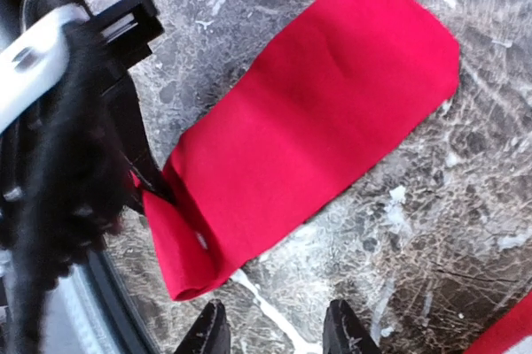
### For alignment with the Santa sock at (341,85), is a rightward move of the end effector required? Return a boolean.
True

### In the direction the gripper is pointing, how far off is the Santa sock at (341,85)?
0.077 meters

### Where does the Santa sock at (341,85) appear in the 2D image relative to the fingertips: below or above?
Above

